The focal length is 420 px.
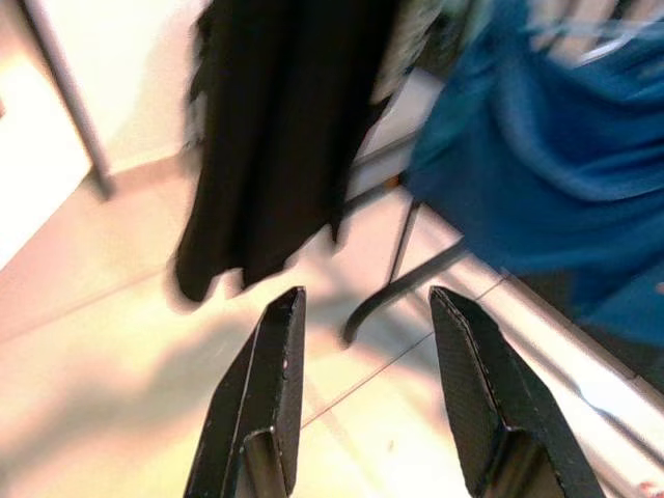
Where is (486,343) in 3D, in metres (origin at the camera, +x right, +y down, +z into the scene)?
(0.030, 0.020, 0.082)

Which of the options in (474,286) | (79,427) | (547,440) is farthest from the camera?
(474,286)

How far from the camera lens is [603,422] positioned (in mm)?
877

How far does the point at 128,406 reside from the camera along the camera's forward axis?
32.96 inches

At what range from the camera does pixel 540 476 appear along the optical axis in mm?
63

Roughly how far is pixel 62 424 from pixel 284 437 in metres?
0.96

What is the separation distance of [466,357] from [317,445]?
2.790ft

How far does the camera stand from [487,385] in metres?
0.07

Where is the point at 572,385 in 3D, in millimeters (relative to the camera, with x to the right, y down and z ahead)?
(529, 324, 927)

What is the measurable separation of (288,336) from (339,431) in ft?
2.80

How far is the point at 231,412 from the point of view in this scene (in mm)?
69

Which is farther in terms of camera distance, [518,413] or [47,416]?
[47,416]

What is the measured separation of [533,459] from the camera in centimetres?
6.5

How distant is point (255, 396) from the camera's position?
72 mm

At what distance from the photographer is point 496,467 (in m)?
0.07

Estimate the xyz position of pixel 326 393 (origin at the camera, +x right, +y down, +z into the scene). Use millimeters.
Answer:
(-21, 331, 900)

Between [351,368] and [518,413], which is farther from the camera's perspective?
[351,368]

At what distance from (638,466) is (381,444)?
51.0 centimetres

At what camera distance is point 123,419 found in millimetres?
822

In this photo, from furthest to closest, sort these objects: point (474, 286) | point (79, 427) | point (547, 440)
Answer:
1. point (474, 286)
2. point (79, 427)
3. point (547, 440)

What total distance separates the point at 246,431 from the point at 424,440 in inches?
35.01

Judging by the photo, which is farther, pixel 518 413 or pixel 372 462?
pixel 372 462

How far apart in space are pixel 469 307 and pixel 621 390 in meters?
1.08
